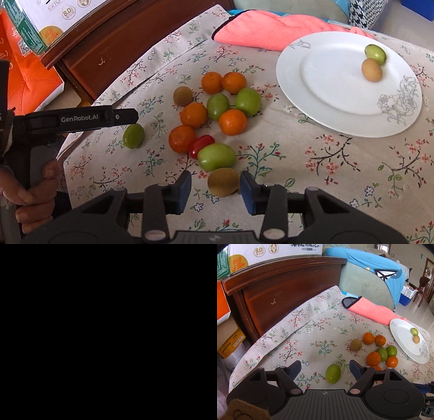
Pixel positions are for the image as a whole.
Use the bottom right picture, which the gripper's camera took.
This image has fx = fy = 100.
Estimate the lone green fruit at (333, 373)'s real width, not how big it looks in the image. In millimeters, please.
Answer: 28 mm
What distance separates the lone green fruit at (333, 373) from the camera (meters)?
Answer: 0.164 m
